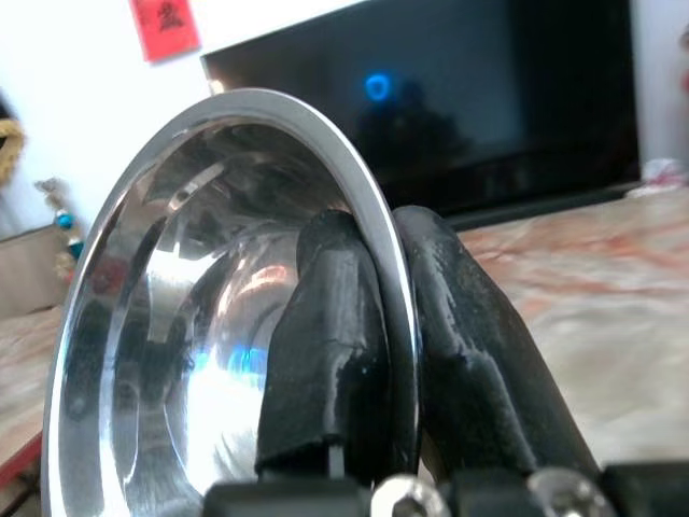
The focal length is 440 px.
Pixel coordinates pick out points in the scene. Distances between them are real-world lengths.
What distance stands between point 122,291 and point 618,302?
46.4cm

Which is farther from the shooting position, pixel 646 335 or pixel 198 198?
pixel 646 335

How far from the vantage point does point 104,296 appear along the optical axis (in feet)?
0.515

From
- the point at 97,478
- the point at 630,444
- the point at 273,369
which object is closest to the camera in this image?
the point at 273,369

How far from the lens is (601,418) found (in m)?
0.300

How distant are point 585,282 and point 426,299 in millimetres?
517

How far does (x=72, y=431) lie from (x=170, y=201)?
0.085 m

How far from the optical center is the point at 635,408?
0.299 m

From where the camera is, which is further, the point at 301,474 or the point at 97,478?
the point at 97,478

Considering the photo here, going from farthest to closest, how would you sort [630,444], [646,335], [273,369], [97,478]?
[646,335] → [630,444] → [97,478] → [273,369]

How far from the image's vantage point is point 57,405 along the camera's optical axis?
0.482 ft

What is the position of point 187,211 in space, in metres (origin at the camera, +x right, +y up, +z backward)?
(-0.054, 0.015, -0.150)

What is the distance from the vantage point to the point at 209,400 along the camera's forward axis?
0.495 ft

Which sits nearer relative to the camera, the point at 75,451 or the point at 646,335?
the point at 75,451

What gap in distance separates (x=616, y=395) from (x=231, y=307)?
306mm

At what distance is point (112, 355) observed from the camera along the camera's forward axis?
0.159 metres

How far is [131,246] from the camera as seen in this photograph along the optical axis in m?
0.155

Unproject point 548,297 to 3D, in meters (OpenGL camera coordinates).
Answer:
(0.238, -0.049, -0.493)

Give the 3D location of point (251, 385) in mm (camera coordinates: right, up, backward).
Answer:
(-30, -44, -145)

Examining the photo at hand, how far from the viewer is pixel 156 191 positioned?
0.145 meters

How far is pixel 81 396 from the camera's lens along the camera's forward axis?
0.152 metres

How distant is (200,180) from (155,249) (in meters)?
0.035

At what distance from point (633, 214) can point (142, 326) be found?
87.2cm
